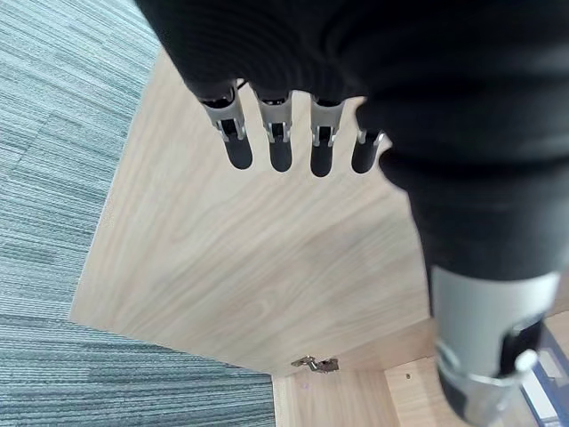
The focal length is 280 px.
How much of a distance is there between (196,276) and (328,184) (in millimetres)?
198

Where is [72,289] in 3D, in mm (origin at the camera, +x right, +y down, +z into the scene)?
(-381, 105, 487)

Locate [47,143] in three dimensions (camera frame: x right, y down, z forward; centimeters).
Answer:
(-53.0, -18.7, 60.6)

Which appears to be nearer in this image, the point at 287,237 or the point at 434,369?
the point at 287,237

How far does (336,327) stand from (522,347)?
36.9 cm

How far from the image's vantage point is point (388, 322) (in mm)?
397

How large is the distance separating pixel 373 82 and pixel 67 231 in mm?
654

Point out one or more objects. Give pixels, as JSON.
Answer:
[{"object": "cabinet carcass", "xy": [356, 397]}]

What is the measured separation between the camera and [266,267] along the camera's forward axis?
318mm

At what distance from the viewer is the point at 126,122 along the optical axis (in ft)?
2.555

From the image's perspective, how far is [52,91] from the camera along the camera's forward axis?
68.5cm

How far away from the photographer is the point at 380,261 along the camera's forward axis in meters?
0.306

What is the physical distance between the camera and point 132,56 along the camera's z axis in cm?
95.8

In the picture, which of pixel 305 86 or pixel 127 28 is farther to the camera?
pixel 127 28

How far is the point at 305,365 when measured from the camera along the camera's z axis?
51.8 cm

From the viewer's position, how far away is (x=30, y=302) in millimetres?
442

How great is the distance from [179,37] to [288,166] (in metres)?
0.116

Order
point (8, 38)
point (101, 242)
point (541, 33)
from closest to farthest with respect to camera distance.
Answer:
point (541, 33) → point (101, 242) → point (8, 38)
